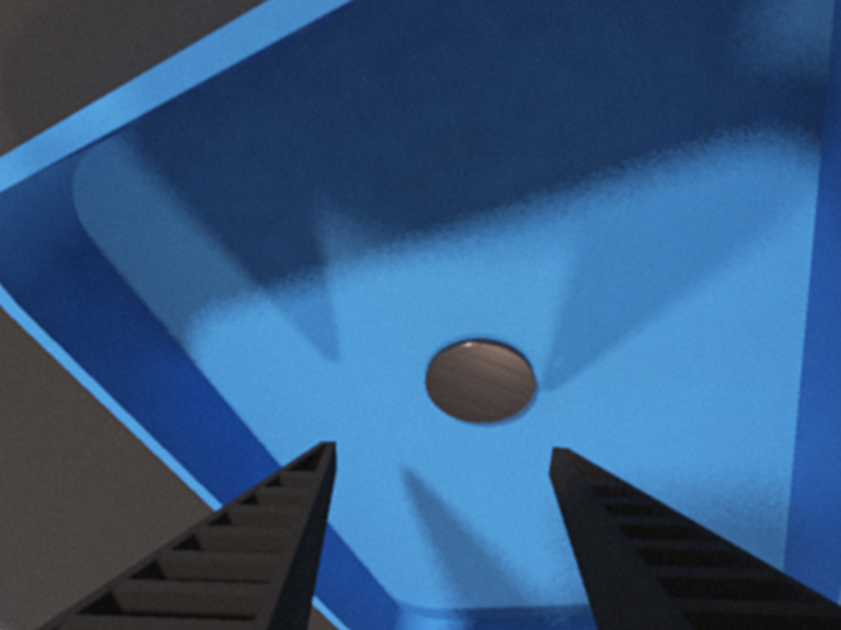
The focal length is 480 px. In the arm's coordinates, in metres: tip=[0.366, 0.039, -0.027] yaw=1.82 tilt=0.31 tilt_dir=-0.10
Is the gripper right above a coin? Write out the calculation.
Coin: at (480, 380)
Where the gripper would land: (447, 404)
Gap right in the picture ≈ 0.006 m
Gap up in the picture ≈ 0.009 m
Picture right, in the arm's axes = (cos(yaw), sin(yaw)) = (cos(1.82), sin(1.82)) = (-0.247, 0.969)
Picture up, in the arm's axes = (-sin(yaw), cos(yaw)) = (-0.969, -0.247)
Move = gap right × picture right + gap up × picture up = 0.006 × (-0.247, 0.969) + 0.009 × (-0.969, -0.247) = (-0.010, 0.004) m
Goal = tip + move = (0.366, 0.039) + (-0.010, 0.004) = (0.356, 0.043) m
Length of the move = √((-0.010)² + 0.004²) = 0.011 m
Lined up (within 0.02 m)? 0.011 < 0.02, so yes
